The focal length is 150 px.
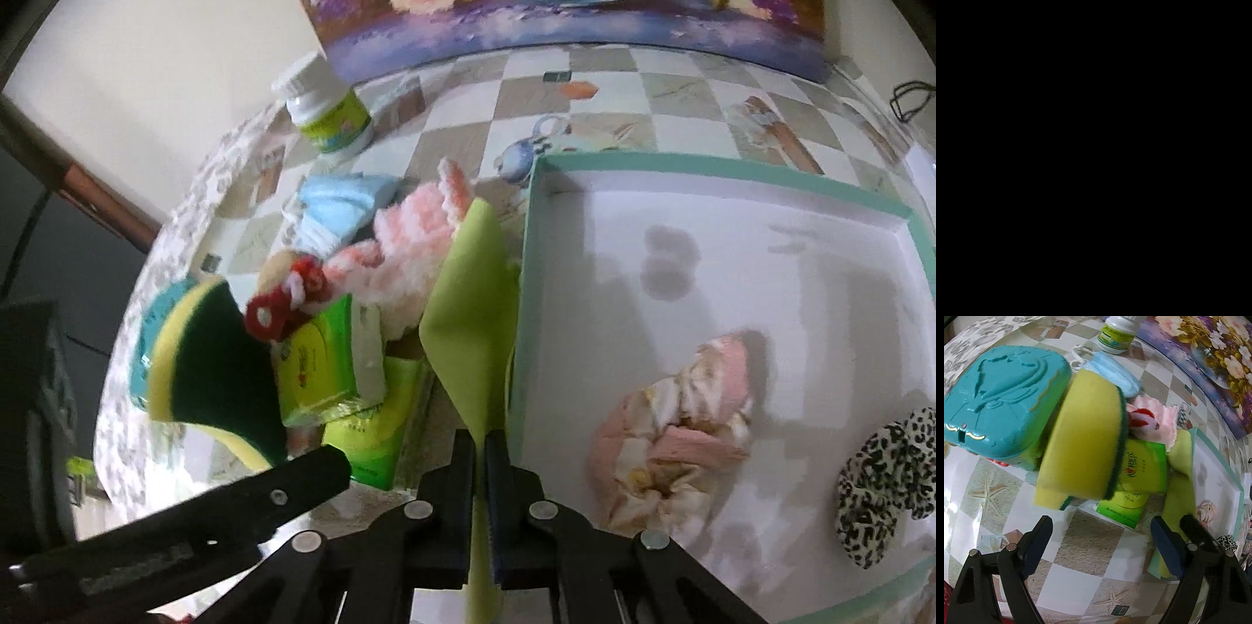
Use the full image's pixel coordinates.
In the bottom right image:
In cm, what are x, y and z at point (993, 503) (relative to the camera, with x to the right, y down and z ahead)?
(-10.8, 3.3, 11.9)

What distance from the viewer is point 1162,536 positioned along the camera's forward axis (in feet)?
0.28

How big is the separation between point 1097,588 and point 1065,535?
82mm

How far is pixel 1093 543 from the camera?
14.4cm

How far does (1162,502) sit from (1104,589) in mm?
140

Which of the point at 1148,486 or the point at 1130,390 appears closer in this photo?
the point at 1148,486

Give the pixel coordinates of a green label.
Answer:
[1116, 334]

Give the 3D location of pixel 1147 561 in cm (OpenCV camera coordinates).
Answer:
(6.8, 12.3, 16.1)

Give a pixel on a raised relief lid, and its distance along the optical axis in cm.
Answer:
(1001, 401), 5.6 cm

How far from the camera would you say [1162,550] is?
8.2cm

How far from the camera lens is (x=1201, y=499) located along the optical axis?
0.21 meters

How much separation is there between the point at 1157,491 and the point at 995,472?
6.33 inches

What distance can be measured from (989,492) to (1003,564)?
9.7 centimetres

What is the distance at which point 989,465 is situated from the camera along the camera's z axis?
123mm

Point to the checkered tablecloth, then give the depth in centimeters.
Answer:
[1077, 548], 13.7 centimeters

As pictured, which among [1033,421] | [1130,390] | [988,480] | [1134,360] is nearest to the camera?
[1033,421]

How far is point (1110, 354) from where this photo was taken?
0.20 meters

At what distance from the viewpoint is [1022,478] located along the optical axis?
13.4 centimetres

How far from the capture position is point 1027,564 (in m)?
0.06

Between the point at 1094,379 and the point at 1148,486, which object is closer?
the point at 1094,379
